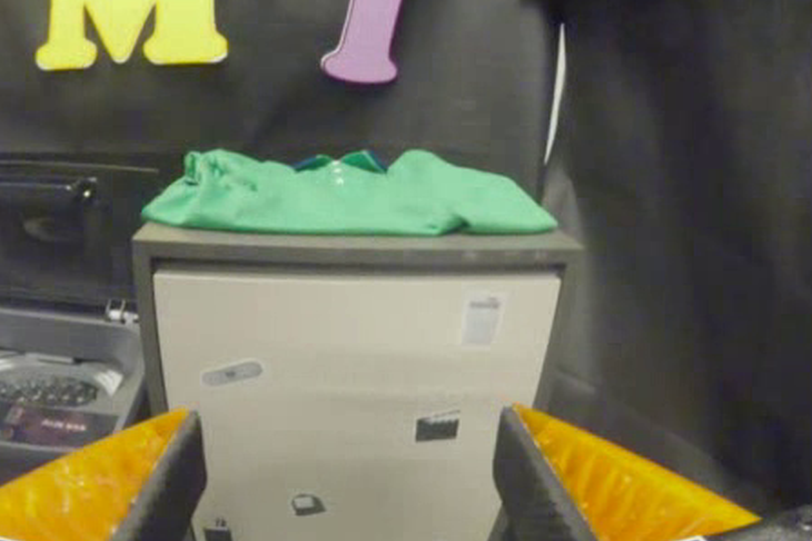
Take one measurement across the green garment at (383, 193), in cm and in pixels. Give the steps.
Real size ~ 37.6 cm
Edge pixels: (162, 193), (525, 193)
Size in the image = 525 - 162 = 363 px
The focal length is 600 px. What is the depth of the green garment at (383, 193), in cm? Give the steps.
Depth = focal length * real size / size in the image = 600 * 37.6 / 363 = 62.1 cm
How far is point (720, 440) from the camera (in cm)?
67.7
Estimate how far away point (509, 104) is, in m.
1.09
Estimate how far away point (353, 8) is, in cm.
106.2
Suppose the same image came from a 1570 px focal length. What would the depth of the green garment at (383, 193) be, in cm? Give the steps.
Depth = focal length * real size / size in the image = 1570 * 37.6 / 363 = 162.6 cm
